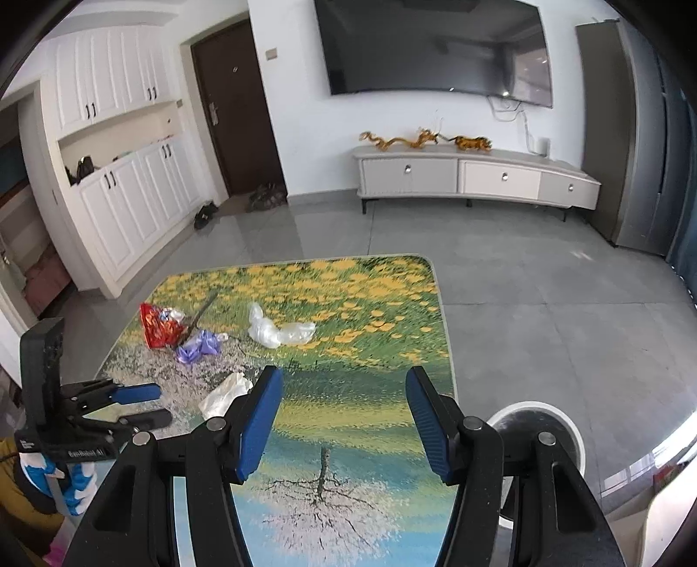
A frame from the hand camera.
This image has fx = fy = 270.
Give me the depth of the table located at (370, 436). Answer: 0.24m.
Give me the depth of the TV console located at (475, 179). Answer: 1.40m.
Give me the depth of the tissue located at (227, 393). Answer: 0.29m.
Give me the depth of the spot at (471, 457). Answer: 0.06m.
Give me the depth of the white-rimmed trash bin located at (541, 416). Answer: 0.39m.
